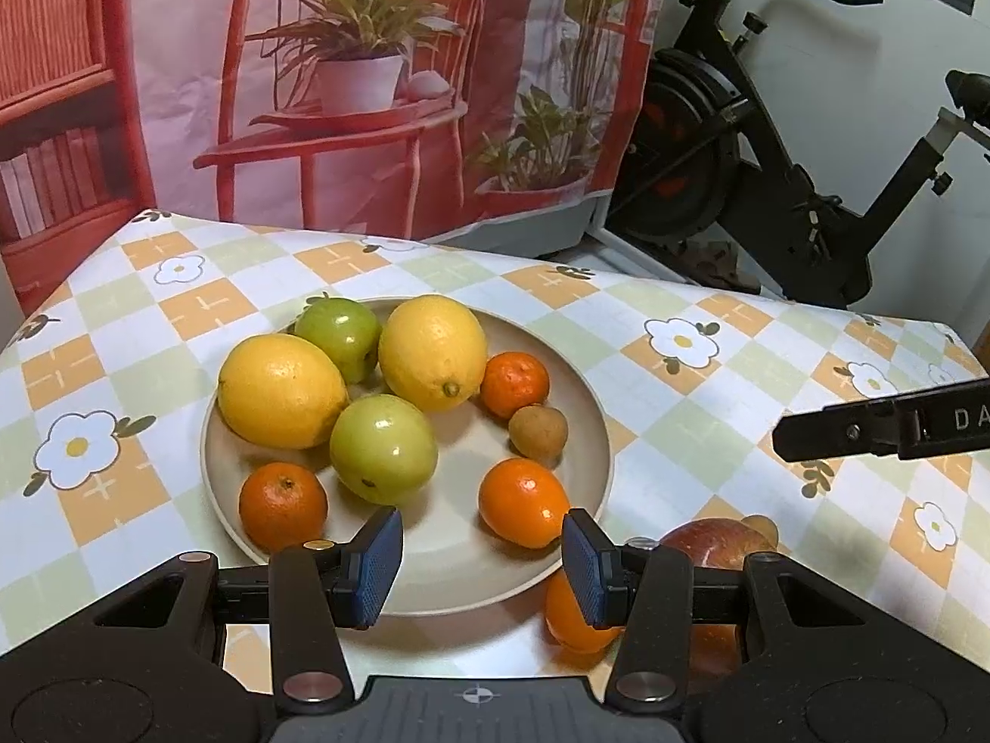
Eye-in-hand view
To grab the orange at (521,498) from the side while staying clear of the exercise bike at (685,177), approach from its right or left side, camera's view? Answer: Left
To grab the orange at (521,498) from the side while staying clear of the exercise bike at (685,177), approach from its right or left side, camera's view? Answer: Left
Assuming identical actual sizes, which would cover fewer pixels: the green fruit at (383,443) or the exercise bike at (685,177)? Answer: The exercise bike
